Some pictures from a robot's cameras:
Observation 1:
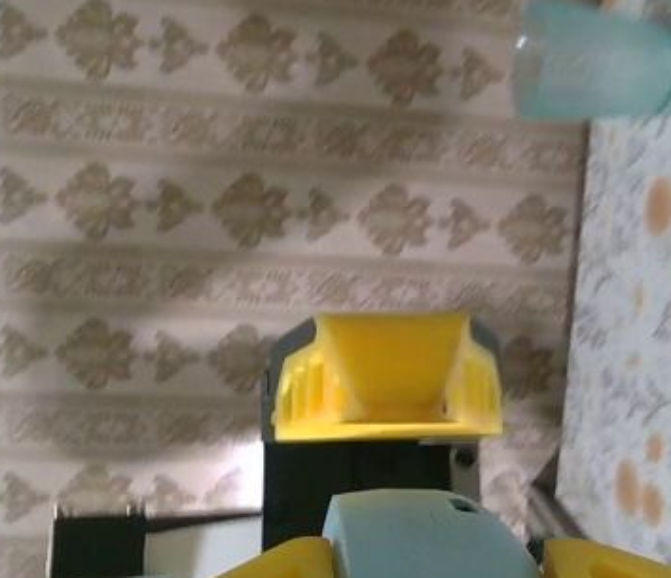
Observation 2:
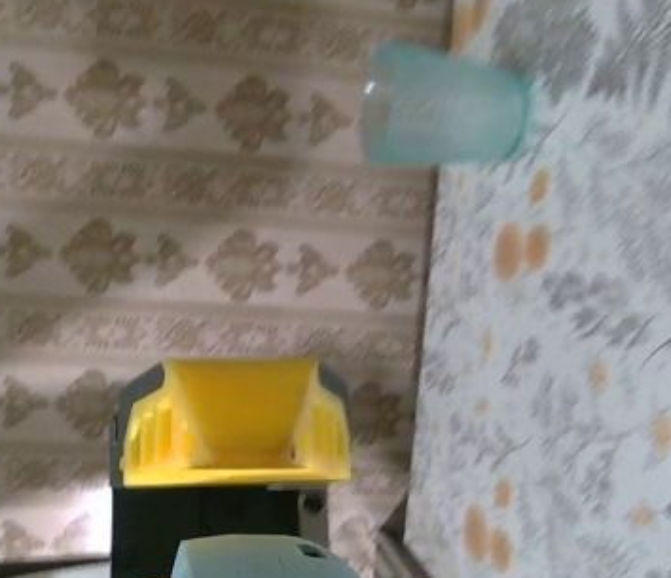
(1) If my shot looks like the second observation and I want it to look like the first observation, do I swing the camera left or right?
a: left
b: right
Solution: a: left
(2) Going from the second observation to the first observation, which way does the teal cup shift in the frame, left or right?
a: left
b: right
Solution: b: right
